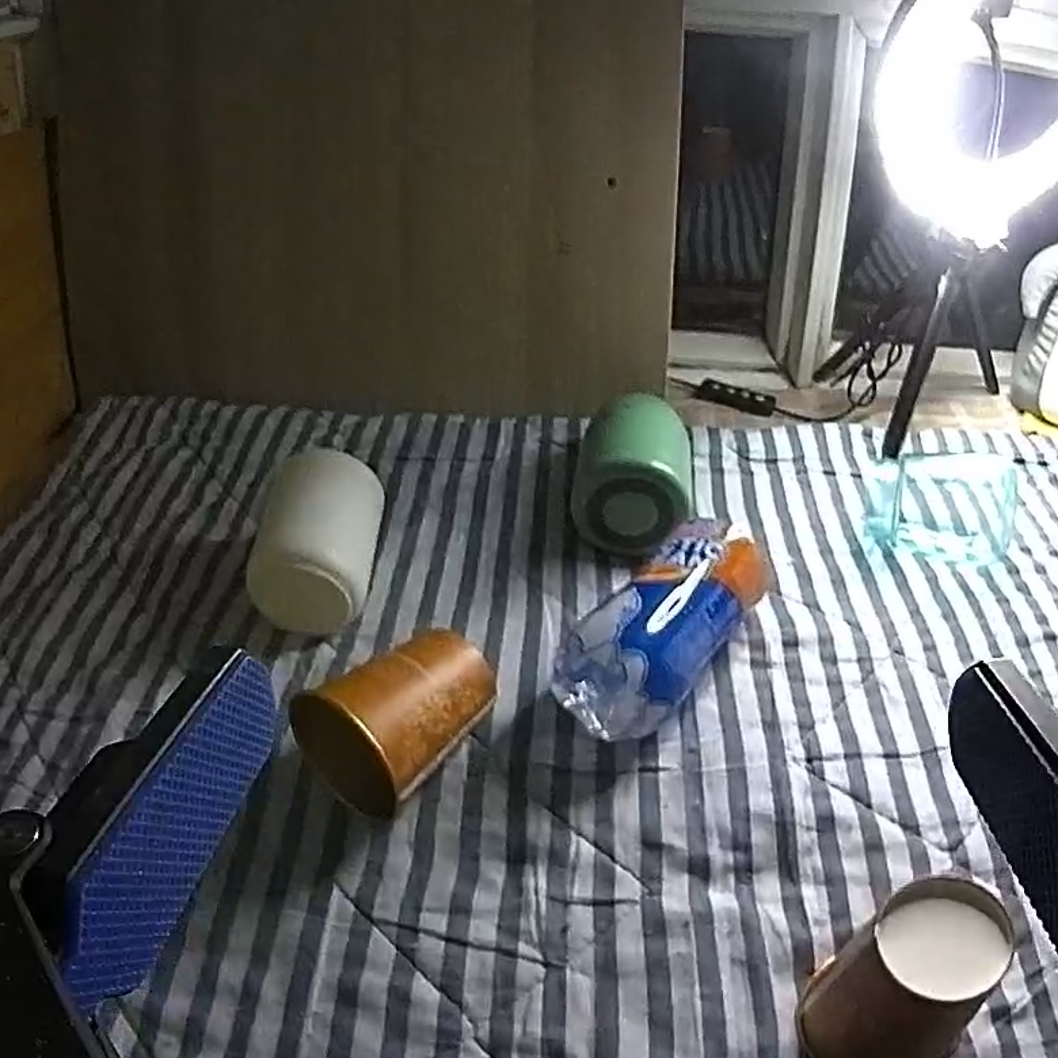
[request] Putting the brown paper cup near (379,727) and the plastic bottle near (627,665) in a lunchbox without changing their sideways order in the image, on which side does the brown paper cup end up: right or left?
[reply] Left.
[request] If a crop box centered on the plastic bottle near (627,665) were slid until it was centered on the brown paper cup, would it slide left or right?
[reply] Left.
